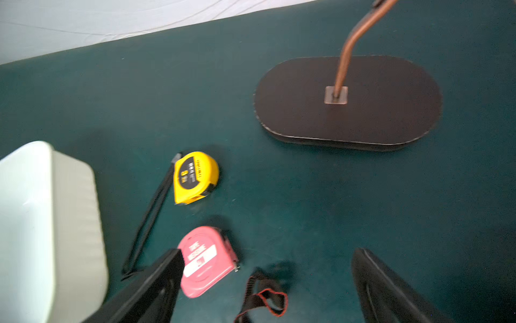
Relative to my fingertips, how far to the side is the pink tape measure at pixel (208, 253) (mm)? 63 left
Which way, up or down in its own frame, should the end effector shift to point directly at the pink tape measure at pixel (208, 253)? down
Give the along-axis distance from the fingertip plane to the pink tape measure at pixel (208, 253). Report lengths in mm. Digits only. 72
